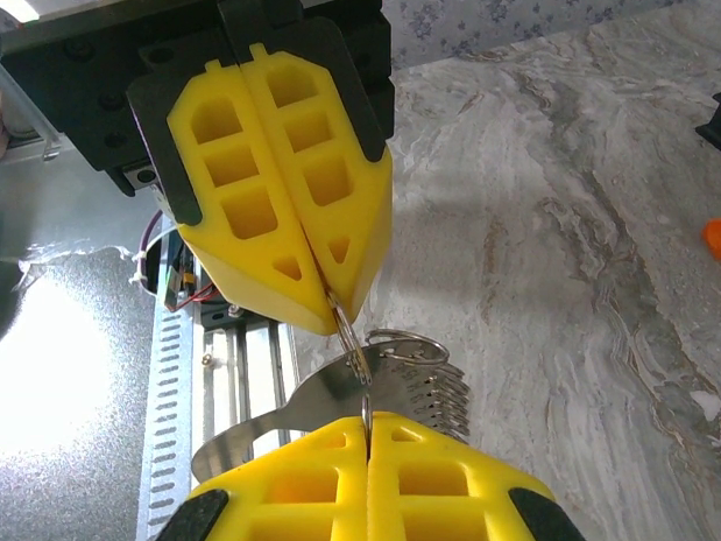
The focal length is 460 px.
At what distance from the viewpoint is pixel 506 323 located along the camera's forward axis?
1.260ft

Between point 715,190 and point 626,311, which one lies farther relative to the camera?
point 715,190

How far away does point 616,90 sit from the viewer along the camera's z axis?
1.798 feet

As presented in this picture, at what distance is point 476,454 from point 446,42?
722 mm

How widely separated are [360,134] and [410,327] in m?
0.302

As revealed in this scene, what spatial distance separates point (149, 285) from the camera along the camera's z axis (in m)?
0.464

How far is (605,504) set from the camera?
297 millimetres

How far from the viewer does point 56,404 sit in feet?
1.302

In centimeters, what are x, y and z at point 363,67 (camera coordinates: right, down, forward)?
(0.1, -6.6, 14.8)

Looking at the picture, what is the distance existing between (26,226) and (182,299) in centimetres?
25.8

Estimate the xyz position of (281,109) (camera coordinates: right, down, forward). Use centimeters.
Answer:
(-1.8, -3.7, 10.5)

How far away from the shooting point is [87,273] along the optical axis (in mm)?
482

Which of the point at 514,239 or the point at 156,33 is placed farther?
the point at 514,239

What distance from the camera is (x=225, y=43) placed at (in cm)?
11.4

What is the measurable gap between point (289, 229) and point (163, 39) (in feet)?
0.204

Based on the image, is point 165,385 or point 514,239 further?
point 514,239

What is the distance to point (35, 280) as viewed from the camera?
486mm
